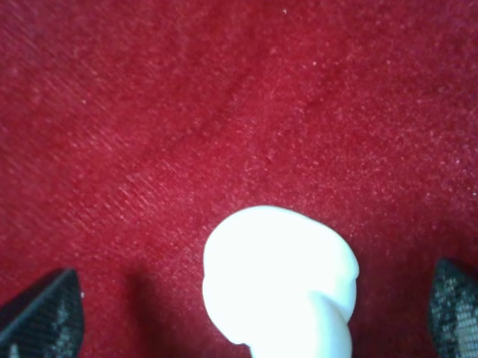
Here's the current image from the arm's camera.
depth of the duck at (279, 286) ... 0.12m.
